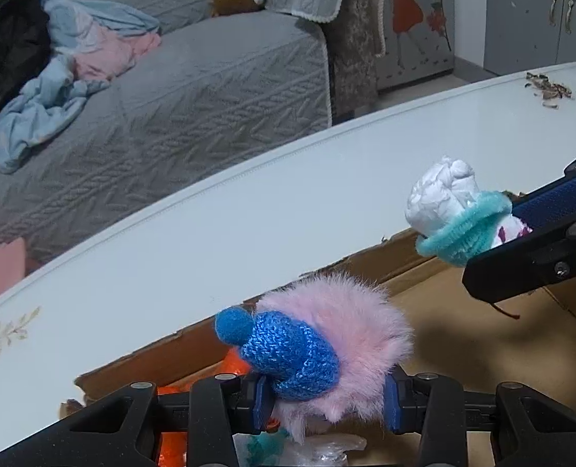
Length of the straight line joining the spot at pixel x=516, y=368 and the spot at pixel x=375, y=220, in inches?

6.1 inches

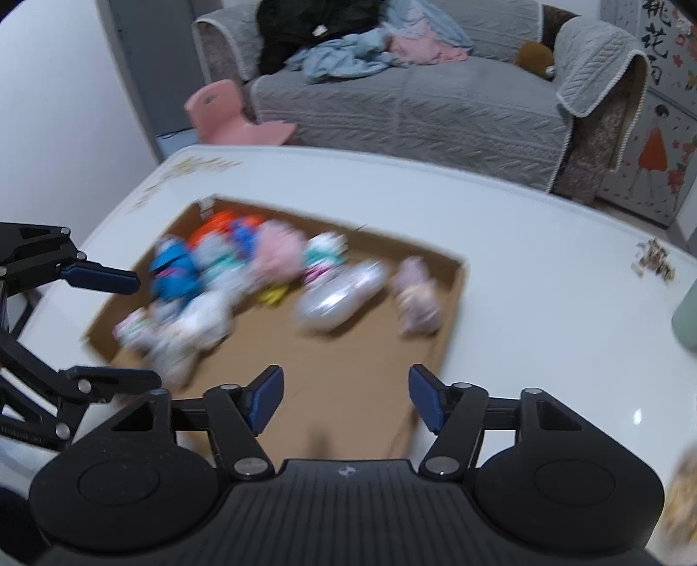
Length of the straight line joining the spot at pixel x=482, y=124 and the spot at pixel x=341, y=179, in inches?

21.0 inches

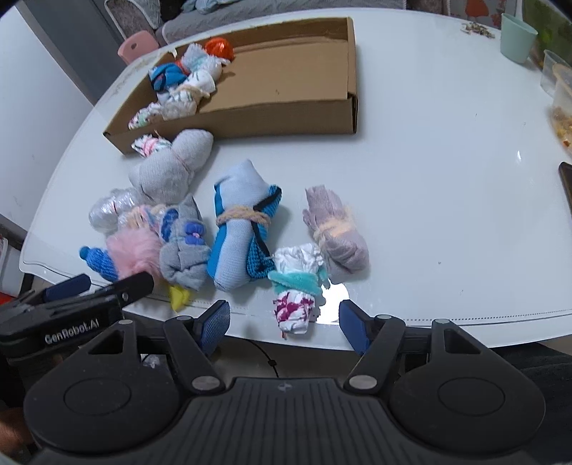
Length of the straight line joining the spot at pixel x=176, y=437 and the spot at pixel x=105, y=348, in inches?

1.9 inches

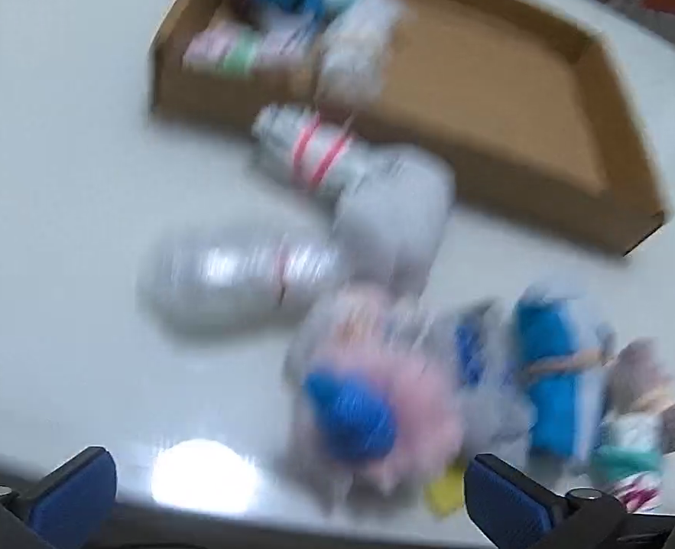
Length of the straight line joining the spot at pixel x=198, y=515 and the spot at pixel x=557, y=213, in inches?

10.7 inches

